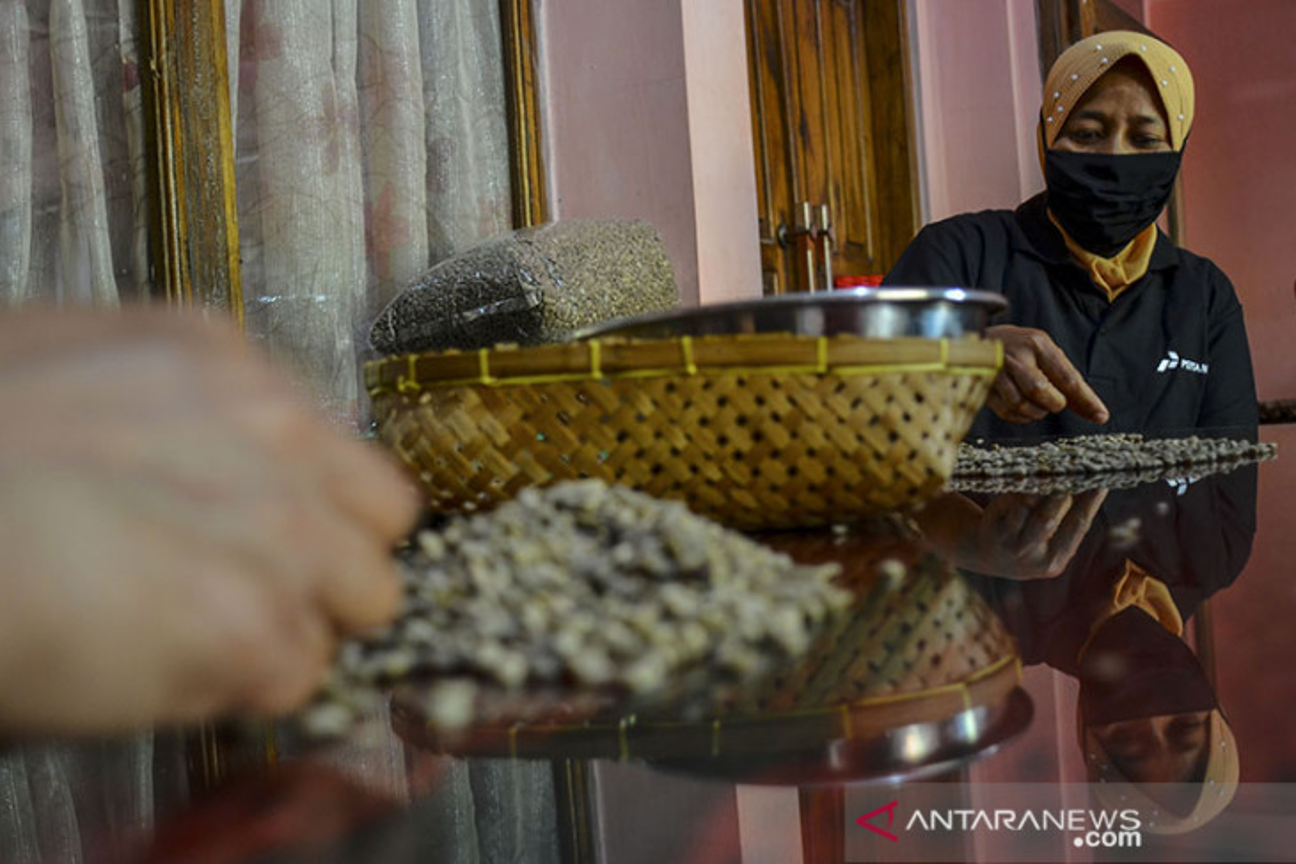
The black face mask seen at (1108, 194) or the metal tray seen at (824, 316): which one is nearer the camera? metal tray
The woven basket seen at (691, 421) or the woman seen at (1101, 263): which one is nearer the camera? woven basket
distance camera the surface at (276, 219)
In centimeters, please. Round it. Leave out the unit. 211
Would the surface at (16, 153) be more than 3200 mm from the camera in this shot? no
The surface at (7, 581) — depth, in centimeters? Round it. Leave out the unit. 86
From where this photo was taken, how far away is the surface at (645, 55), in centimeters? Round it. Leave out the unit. 267
